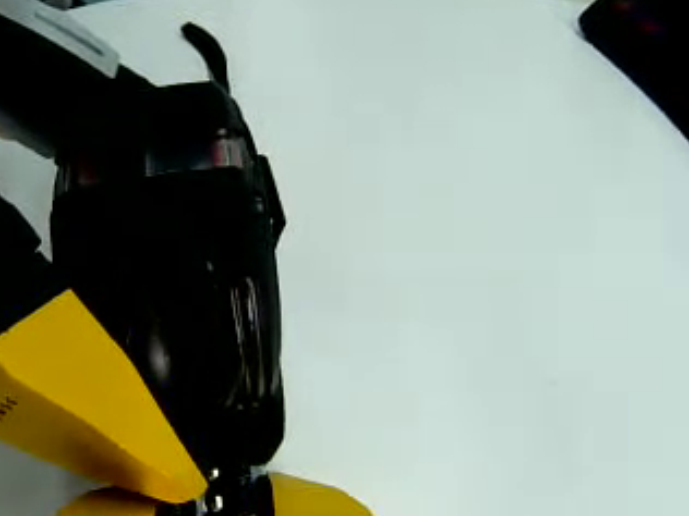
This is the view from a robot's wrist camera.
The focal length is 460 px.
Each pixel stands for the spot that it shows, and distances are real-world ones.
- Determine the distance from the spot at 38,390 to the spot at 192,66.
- 0.25 metres
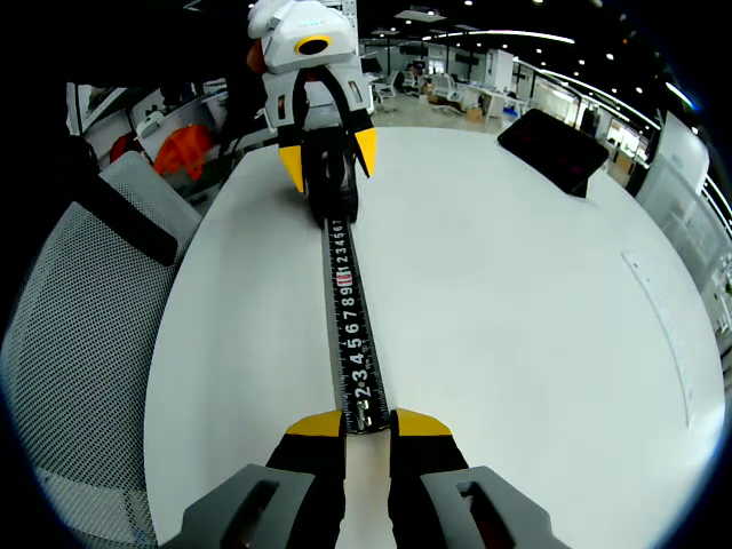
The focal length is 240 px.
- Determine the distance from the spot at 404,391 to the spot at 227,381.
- 0.11 metres
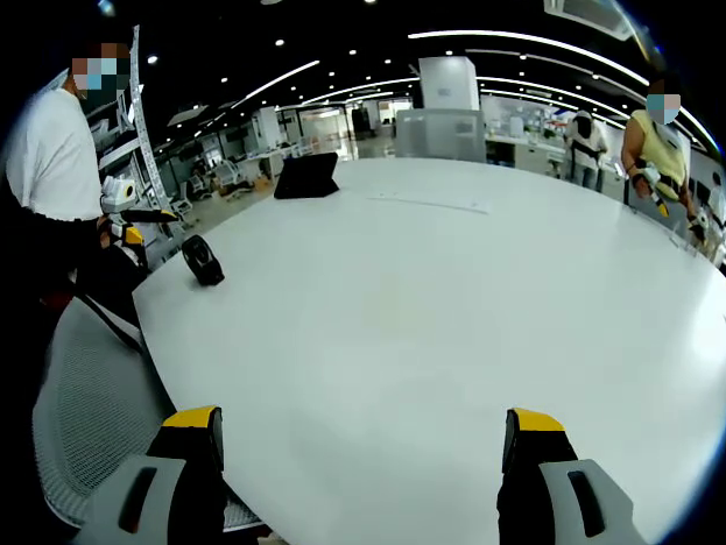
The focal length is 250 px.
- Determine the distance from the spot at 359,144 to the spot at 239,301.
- 5.15 metres
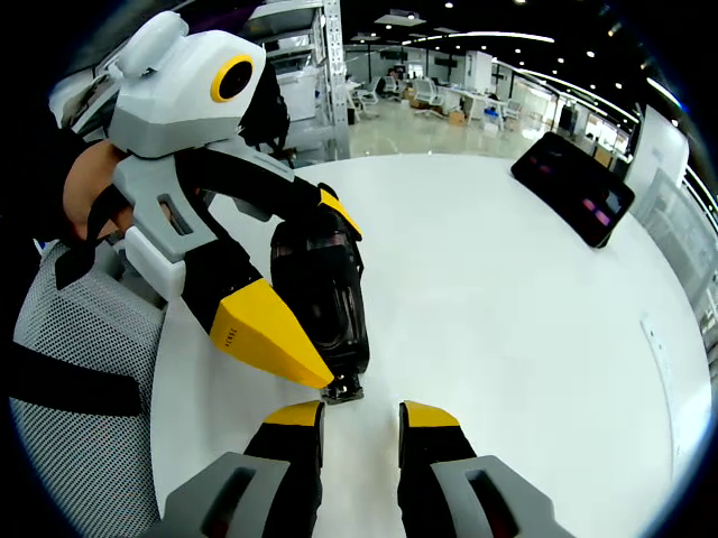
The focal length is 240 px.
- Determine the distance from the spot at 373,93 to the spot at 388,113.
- 1.06 metres
